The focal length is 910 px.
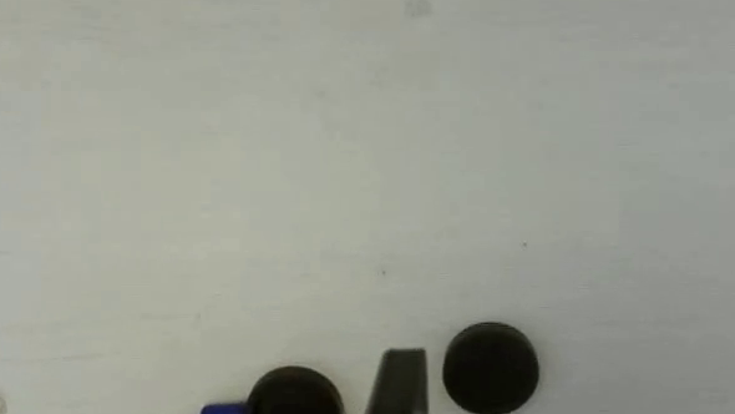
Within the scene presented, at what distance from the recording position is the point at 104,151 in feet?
0.950

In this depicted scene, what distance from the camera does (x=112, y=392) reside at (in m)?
0.313

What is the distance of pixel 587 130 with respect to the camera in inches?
10.59

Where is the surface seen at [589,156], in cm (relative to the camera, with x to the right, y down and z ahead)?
(6.7, -1.5, 27.1)

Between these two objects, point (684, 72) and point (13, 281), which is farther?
point (13, 281)

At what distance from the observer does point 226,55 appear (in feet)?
0.908

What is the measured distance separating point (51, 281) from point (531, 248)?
0.151m

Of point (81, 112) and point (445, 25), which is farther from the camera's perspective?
point (81, 112)

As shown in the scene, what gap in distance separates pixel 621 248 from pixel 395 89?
8.5cm

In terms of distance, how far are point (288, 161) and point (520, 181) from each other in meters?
0.070

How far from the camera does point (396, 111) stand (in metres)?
0.275

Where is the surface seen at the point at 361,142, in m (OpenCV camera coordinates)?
(-0.001, -0.019, 0.279)

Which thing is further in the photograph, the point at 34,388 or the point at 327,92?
the point at 34,388

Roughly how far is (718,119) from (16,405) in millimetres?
244

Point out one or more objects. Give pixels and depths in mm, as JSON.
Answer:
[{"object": "table", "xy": [649, 125], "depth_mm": 266}]

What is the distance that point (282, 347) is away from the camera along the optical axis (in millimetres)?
302

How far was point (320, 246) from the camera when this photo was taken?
290 millimetres

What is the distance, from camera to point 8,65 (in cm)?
28.6
